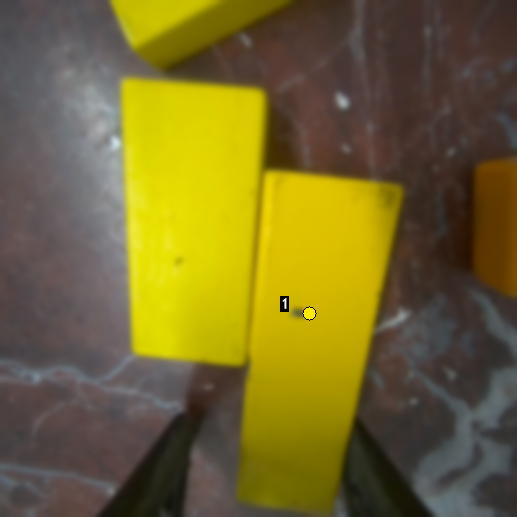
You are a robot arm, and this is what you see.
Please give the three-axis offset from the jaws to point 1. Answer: 1.1 cm to the right, then 4.6 cm up, then 0.6 cm back
